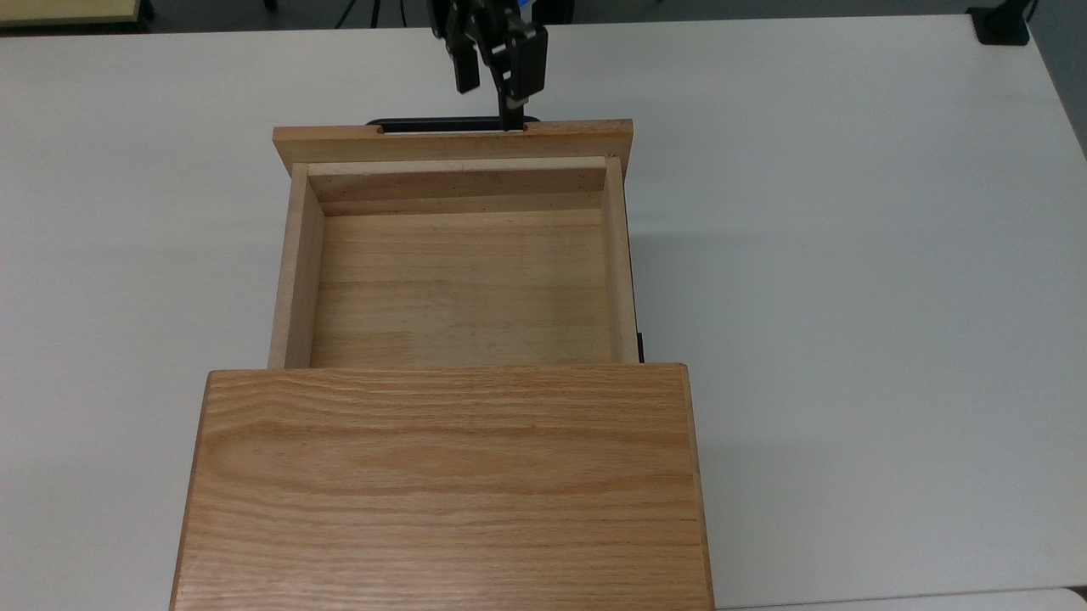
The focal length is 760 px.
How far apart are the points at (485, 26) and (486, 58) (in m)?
0.024
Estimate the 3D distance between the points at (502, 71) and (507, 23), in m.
0.042
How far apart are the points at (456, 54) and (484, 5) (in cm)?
9.5
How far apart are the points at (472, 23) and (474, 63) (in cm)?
8.6
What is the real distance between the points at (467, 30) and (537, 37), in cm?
8.0
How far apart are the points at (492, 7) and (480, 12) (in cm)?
2.0
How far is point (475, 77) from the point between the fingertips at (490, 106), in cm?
3.4
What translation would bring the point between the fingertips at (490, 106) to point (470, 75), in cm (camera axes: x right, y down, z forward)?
-1.8, -2.9, 0.6
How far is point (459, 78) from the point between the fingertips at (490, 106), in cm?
3.7
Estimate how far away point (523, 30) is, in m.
0.566
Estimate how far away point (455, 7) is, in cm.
59.8
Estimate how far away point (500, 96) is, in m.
0.627
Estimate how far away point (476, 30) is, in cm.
59.0
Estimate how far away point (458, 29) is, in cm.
62.6
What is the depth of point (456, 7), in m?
0.598
